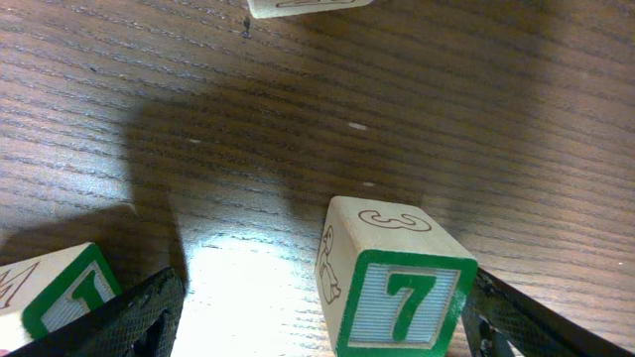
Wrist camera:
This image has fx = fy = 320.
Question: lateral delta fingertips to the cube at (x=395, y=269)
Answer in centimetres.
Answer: right 1.9

